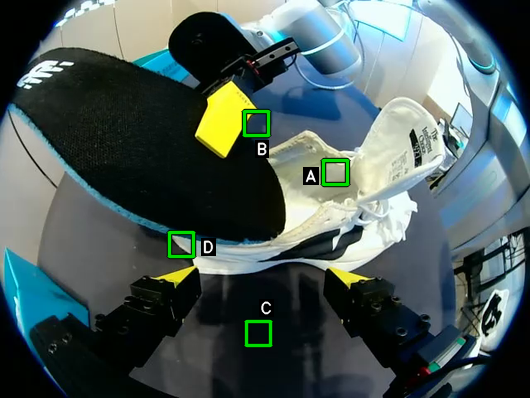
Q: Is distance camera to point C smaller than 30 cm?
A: yes
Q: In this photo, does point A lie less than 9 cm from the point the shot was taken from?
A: no
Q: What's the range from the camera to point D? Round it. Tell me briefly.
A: 13 cm, roughly.
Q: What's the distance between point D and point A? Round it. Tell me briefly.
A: The distance is about 14 cm.
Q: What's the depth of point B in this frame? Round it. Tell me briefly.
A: Approximately 31 cm.
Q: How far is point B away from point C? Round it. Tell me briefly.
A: Just about 33 cm.
